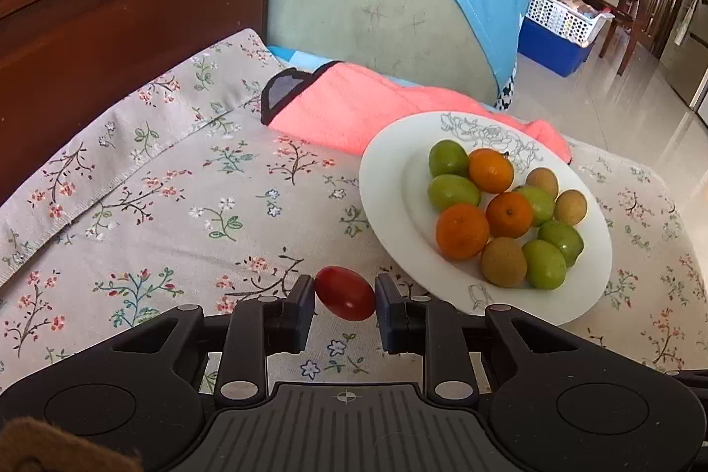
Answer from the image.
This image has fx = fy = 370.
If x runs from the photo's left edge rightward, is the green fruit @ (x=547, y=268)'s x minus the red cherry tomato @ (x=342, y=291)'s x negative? no
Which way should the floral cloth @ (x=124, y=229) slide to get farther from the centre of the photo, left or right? left
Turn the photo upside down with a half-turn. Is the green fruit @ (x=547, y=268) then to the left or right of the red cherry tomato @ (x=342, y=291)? left
